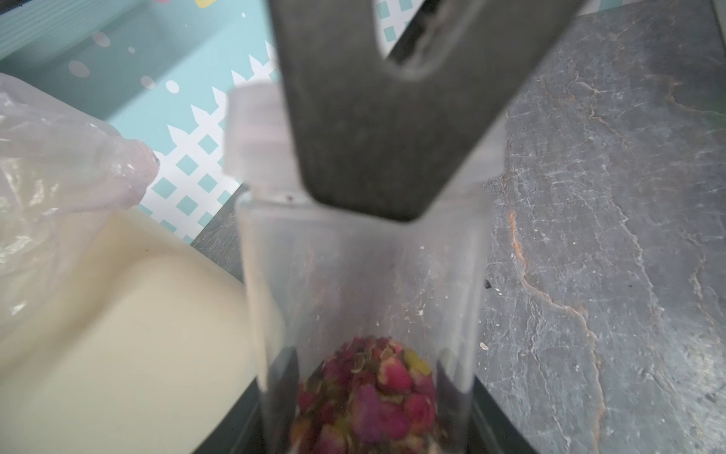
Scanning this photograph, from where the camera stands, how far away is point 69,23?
38.4cm

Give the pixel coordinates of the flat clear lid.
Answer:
[251, 134]

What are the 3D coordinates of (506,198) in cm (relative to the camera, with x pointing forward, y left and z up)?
(27.9, -15.3, 2.3)

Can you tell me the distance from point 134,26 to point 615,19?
78.5 cm

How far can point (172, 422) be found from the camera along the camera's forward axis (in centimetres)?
19.1

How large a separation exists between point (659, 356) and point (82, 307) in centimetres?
34.9

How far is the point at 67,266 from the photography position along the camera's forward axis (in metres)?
0.120

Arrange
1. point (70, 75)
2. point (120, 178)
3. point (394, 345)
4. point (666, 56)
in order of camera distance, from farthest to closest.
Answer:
point (70, 75), point (666, 56), point (120, 178), point (394, 345)

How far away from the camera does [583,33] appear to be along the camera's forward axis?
39.2 centimetres

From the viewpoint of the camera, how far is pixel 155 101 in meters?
0.477

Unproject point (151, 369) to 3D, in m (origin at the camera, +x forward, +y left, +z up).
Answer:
(0.169, 0.144, -0.094)

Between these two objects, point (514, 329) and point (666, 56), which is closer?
point (514, 329)

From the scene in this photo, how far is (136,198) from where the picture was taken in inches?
5.30

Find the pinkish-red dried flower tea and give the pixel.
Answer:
[373,401]

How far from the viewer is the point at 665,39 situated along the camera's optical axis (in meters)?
0.318

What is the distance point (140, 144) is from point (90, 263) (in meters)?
0.067

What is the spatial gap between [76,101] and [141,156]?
0.453 meters

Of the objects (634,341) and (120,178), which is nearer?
(120,178)

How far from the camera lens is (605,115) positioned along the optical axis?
289 millimetres
